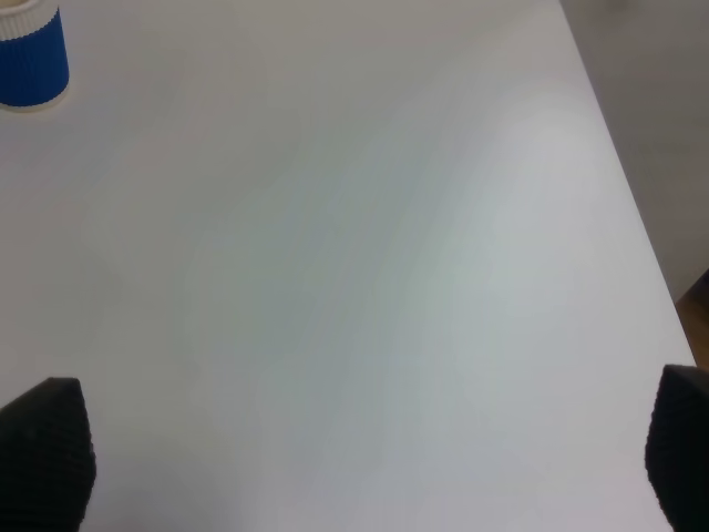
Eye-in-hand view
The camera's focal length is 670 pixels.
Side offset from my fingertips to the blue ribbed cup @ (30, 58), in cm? 18.4cm left or so.
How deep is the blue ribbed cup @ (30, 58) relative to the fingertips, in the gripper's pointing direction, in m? Roughly 0.297m.
